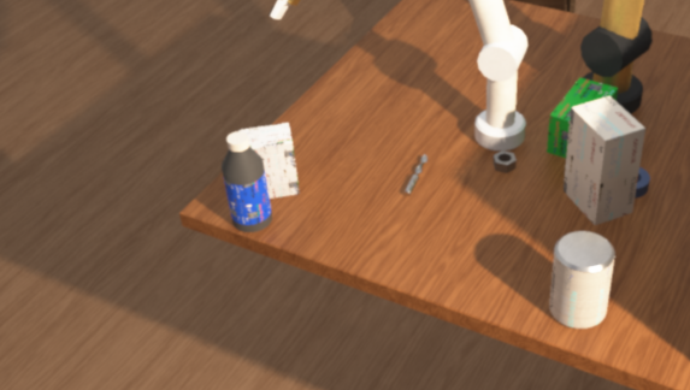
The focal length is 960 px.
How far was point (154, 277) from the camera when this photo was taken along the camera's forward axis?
8.720ft

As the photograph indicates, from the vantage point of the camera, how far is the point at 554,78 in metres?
1.665

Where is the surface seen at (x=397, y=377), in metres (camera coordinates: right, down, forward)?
(0.129, 0.444, 2.321)

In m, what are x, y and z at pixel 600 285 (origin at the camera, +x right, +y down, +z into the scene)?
(0.316, 0.113, 1.170)

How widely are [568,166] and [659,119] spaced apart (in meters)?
0.261

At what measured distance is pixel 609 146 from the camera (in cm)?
127.9

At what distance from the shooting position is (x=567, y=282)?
1.174 meters

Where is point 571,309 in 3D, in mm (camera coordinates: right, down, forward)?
(287, 146, 1199)

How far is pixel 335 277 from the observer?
1.357 metres

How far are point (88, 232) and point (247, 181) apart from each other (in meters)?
1.597

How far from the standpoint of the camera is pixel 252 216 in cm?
139.4

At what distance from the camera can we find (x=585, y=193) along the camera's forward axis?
1365 mm

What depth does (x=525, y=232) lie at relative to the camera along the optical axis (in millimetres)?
1367

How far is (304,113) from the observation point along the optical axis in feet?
5.375

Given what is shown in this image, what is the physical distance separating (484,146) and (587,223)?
0.752ft

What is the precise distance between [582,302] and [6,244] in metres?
2.064
